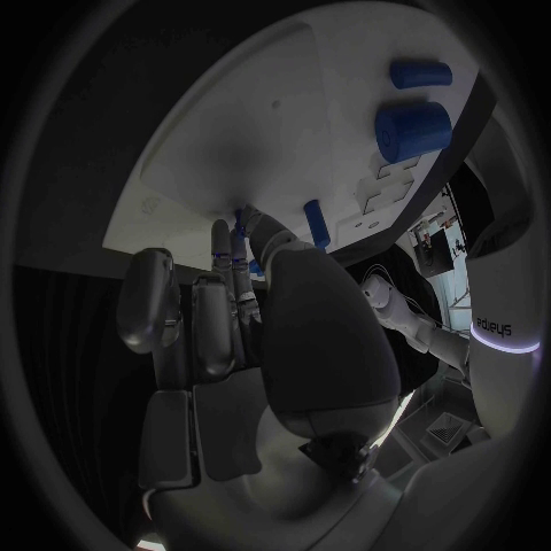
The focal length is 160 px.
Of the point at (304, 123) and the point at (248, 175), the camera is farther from the point at (248, 175).
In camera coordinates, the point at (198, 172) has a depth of 8 cm.
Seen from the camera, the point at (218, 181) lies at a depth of 9 cm.
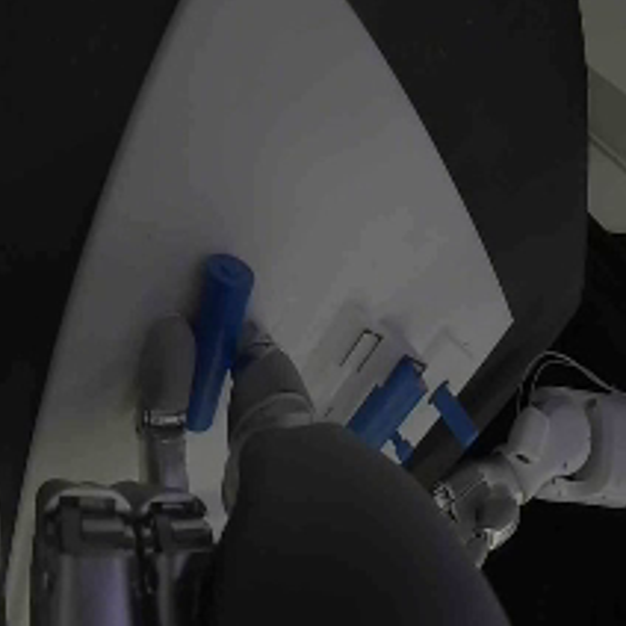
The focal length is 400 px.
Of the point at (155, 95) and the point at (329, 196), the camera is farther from the point at (329, 196).
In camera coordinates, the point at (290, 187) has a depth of 13 cm.
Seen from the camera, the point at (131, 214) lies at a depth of 9 cm.
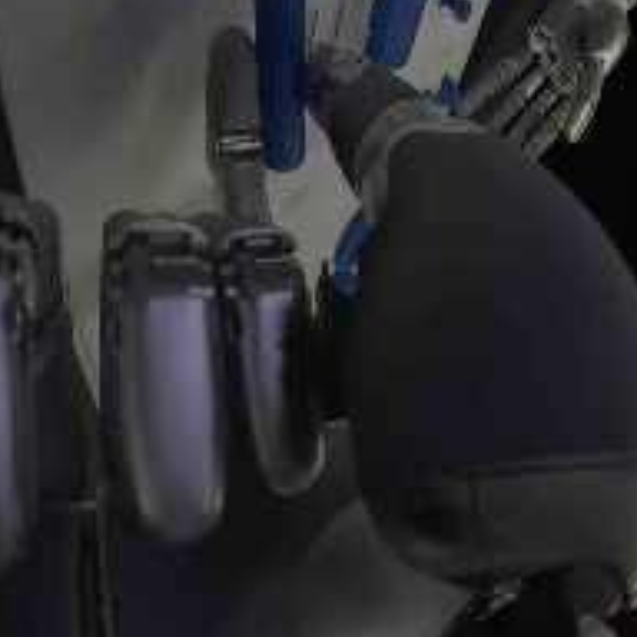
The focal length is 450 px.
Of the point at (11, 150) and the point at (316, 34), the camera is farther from the point at (316, 34).
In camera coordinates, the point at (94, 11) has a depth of 10 cm.
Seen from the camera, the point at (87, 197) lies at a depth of 14 cm.
